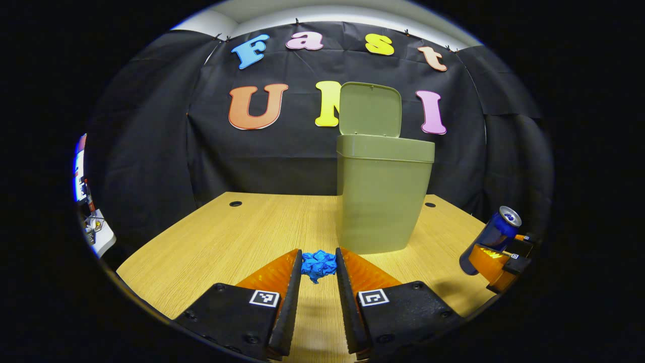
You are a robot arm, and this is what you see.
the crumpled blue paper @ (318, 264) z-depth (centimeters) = 12.1
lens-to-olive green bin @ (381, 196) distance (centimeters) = 26.0
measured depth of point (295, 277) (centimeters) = 9.4
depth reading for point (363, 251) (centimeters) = 30.3
